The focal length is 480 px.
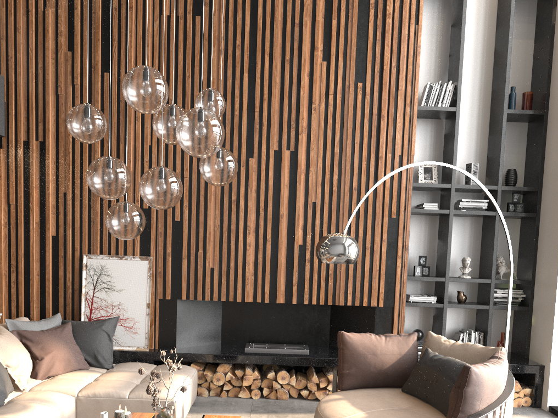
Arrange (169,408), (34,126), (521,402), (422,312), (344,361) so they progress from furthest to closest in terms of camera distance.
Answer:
(422,312) > (34,126) > (521,402) > (344,361) > (169,408)

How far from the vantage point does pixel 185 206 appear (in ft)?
16.9

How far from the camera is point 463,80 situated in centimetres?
578

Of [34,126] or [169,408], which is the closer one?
[169,408]

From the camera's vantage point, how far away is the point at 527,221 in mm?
5491

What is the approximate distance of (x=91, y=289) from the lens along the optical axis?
197 inches

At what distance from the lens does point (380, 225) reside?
5.14m

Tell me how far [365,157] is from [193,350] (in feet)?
9.03

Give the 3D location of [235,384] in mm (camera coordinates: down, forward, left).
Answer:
(1847, 4864, 458)

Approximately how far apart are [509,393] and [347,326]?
2.32 meters

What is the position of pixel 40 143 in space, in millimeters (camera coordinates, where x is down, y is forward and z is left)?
(-666, 5207, 2495)

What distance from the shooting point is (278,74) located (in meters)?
5.27

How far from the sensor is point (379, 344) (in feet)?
13.2

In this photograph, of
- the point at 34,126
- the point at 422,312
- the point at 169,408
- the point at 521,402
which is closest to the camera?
the point at 169,408

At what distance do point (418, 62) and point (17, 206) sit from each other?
445 centimetres

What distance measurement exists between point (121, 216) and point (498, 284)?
4.51 m

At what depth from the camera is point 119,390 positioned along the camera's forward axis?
12.3 feet

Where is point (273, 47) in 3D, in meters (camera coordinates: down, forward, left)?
(-1.64, 5.30, 0.06)

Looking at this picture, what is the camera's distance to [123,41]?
17.3 feet

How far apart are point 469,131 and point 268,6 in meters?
2.60

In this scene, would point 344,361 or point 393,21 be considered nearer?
point 344,361

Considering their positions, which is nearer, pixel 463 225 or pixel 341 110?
pixel 341 110

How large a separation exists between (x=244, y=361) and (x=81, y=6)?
4.01 meters
